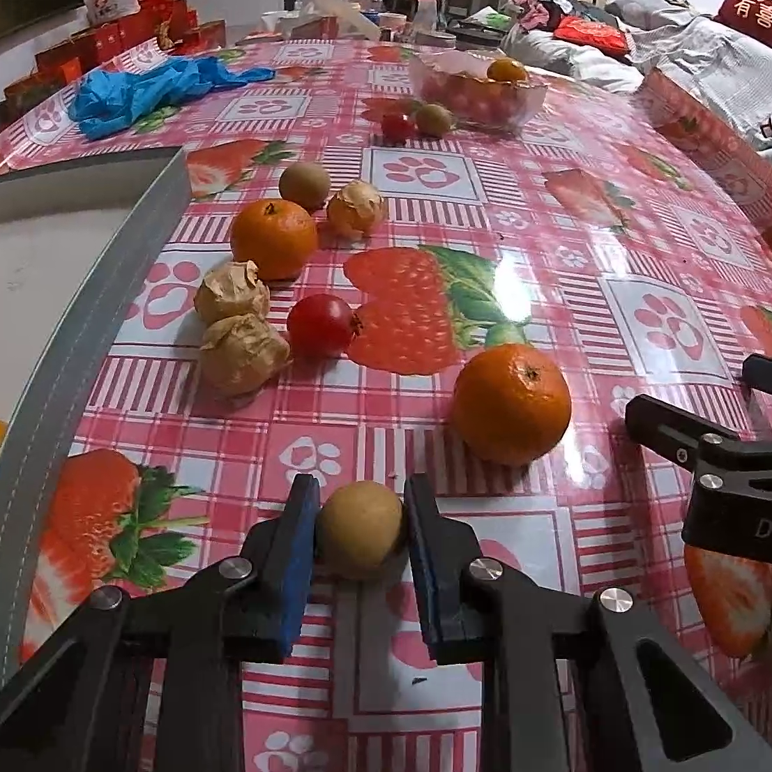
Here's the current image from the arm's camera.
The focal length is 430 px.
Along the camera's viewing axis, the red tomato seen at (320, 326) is 5.8 inches out.
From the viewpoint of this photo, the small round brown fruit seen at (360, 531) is 3.9 inches away.
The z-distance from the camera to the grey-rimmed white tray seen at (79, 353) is 5.3 inches.
